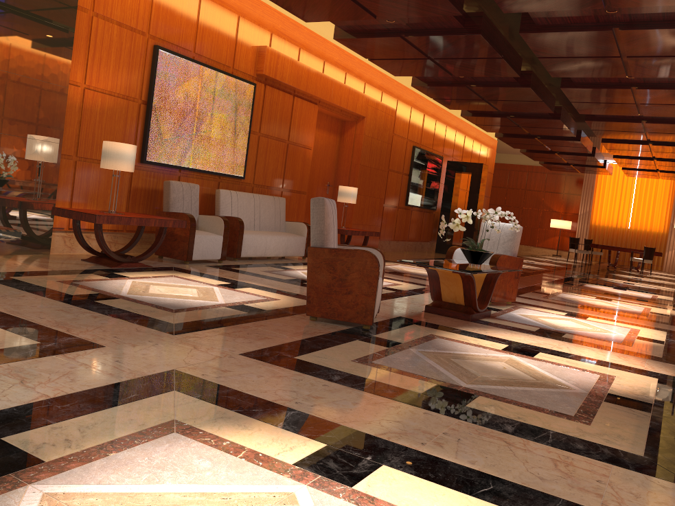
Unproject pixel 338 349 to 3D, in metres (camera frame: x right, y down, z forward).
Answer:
(0.01, 0.62, 3.91)

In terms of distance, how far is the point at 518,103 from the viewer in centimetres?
1145

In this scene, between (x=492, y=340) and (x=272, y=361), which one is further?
(x=492, y=340)

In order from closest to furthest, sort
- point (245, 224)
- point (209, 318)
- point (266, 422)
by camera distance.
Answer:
1. point (266, 422)
2. point (209, 318)
3. point (245, 224)

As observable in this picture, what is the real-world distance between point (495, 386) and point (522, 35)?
535cm

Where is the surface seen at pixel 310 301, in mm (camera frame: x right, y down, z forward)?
(-206, 368, 4688)

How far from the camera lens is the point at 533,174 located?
86.5 feet

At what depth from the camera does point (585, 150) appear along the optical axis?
16600 millimetres

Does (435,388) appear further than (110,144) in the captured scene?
No

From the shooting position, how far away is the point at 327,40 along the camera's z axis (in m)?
10.7

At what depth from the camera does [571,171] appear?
22.3 meters

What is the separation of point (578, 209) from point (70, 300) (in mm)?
24394

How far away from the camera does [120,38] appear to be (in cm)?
692

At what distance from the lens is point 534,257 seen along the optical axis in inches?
858

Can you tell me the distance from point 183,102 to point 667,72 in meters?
6.52

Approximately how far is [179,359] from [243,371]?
1.18 ft

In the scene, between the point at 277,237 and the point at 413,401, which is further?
the point at 277,237

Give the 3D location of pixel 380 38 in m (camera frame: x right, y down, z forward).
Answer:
(0.59, -2.96, 8.27)

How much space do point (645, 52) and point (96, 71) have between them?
657 centimetres

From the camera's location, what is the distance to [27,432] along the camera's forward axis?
2123mm

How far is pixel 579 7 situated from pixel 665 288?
9.88 metres

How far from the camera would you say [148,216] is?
6.62 metres

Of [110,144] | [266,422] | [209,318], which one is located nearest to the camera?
[266,422]
